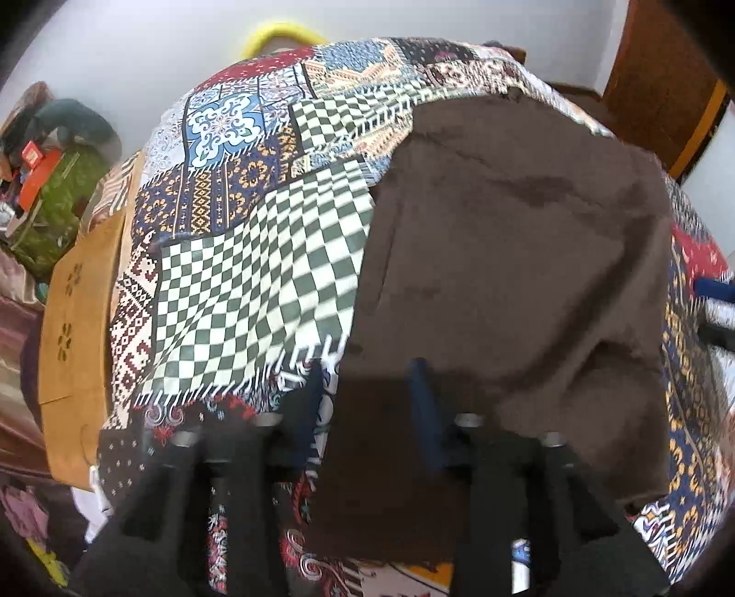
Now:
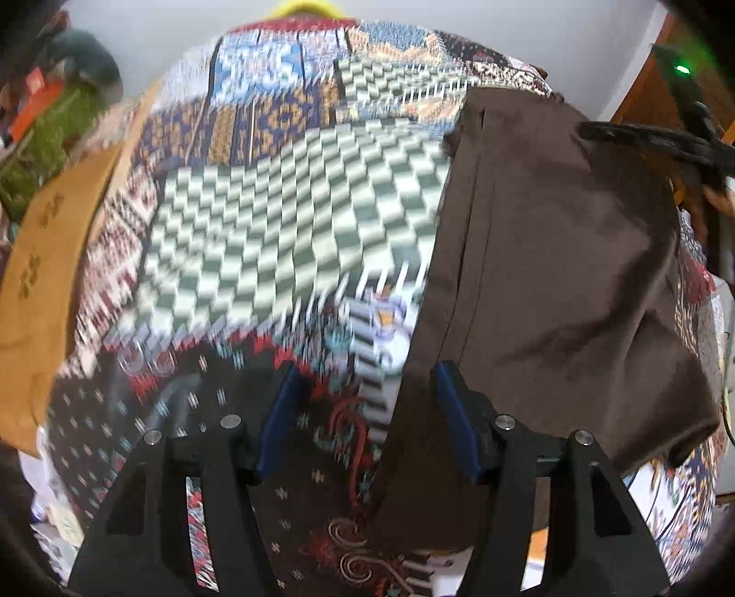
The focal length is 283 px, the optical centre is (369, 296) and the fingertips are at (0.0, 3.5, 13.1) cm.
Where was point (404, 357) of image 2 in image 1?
[329, 418]
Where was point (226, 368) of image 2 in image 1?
[214, 420]
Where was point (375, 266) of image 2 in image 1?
[305, 342]
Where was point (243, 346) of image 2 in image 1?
[223, 404]
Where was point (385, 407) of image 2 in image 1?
[317, 454]
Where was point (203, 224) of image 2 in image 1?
[196, 295]
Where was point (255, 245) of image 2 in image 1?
[233, 312]
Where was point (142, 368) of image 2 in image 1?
[161, 421]
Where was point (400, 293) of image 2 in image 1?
[324, 363]
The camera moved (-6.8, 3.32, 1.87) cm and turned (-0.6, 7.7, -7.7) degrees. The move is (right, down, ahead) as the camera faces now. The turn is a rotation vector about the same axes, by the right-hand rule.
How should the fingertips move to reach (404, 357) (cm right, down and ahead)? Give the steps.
Same point in image 1: (329, 418)
Lens distortion: small
With the camera's turn undone = (329, 418) rotated by (0.6, -7.7, 7.7) degrees = (273, 409)
Parallax in x = 273 - 404 = -131 px
Pixels from centre = 273 - 369 = -96 px
Depth = (focal length * move right - pixels from centre * move ahead) / parallax = (283 * (-6.8) - (-96) * 1.87) / (-131) = (-1924.4 - (-179.52)) / (-131) = -1744.88 / (-131) = 13.3 cm
Right of the camera = (x - centre x) * depth / focal length = (404 - 369) * 13.3 / 283 = 1.6 cm
Down from the camera = (y - centre y) * depth / focal length = (357 - 296) * 13.3 / 283 = 2.9 cm
From the fingertips = (right, down, depth) - fingertips = (1.6, 2.9, 13.3) - (0.0, 3.5, 13.1) = (1.6, -0.6, 0.2) cm
Would closing now pinch that exact spot? yes
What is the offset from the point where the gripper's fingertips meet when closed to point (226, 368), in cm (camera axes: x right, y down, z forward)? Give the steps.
Same point in image 1: (214, 420)
Lens distortion: too large to triangulate
Depth ≈ 12.9 cm
Right of the camera ≈ -7.3 cm
Down from the camera ≈ 3.8 cm
From the fingertips = (right, down, depth) - fingertips = (-7.3, 3.8, 12.9) - (0.0, 3.5, 13.1) = (-7.3, 0.3, -0.2) cm
Would closing now pinch that exact spot? no
